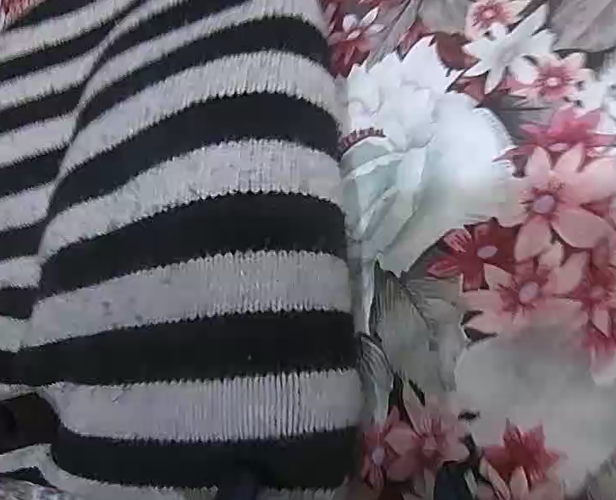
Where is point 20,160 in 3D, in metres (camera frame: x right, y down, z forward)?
(-0.119, -0.042, 0.193)

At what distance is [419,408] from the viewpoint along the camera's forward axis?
0.120 m

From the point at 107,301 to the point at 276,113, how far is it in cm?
6.5

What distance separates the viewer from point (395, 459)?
121mm

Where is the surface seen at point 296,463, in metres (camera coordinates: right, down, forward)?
(-0.003, 0.047, 0.109)

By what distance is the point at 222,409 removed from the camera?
11.1cm

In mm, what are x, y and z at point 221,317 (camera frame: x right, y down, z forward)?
(-20, 15, 116)

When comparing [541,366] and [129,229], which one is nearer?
[541,366]

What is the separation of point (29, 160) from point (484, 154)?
0.564 feet

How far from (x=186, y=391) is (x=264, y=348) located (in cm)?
2.1

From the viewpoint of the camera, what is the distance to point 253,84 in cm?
13.2

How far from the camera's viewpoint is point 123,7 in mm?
183

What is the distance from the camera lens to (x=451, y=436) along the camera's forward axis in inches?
4.46

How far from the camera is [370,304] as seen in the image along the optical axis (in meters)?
0.136

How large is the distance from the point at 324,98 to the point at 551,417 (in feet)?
0.321

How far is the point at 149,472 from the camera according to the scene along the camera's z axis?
0.378 ft

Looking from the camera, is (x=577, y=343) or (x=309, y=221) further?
(x=309, y=221)

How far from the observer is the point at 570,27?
4.60 inches

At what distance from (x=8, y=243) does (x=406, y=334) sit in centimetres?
16.4

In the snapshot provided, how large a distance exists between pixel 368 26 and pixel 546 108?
0.067 meters

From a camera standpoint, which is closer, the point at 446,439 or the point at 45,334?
the point at 446,439
